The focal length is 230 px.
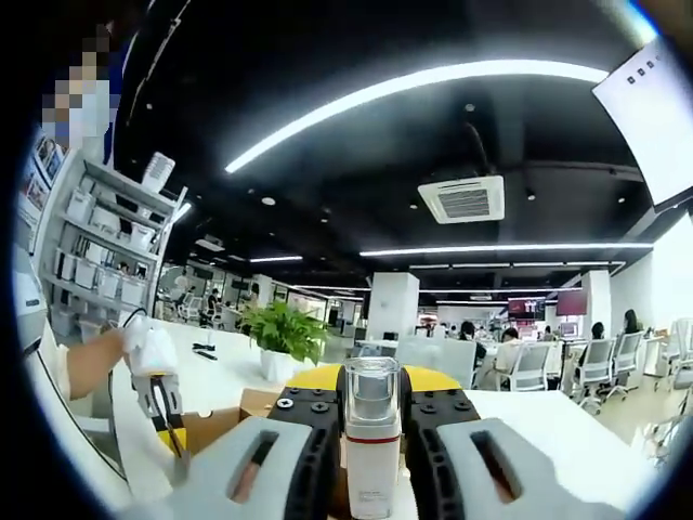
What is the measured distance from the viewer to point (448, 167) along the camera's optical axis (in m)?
2.319

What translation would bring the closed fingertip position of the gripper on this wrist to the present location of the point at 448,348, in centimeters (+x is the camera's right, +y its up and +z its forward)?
(43.2, -39.5, 98.2)

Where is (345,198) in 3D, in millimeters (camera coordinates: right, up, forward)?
(-286, 935, 3174)

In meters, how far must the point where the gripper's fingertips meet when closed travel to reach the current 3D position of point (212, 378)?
0.779

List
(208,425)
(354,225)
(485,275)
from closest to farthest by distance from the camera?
(208,425), (354,225), (485,275)

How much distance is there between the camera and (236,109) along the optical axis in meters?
1.753

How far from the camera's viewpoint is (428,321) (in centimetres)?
507.0

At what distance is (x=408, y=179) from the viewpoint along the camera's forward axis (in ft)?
8.640

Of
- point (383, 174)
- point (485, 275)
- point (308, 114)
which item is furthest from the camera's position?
point (485, 275)

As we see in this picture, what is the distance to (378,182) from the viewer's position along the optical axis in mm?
2776

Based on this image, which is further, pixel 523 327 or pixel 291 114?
pixel 523 327

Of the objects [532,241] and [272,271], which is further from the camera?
[272,271]

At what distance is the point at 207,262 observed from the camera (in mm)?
4815

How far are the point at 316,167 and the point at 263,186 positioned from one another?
1005mm

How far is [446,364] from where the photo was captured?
106.3 centimetres

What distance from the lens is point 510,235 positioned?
11.069 ft

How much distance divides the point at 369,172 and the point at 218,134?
2.023m

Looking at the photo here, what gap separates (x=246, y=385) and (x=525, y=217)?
3796 mm

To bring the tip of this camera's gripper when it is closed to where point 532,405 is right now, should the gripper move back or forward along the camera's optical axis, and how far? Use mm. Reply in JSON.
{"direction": "forward", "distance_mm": 435}

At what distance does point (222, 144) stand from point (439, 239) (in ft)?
12.316

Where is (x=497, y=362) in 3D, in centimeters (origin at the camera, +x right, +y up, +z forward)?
(148.6, -111.1, 210.0)

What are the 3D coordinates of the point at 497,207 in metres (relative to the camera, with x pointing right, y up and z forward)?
(1.596, 0.687, 2.385)

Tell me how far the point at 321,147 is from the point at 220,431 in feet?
8.587

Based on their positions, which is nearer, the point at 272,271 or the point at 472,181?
the point at 472,181

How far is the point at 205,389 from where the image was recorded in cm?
47.3

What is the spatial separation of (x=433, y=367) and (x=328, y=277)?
4.237 metres

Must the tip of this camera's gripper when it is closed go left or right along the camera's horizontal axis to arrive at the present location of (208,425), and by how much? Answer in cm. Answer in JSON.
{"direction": "left", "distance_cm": 27.4}
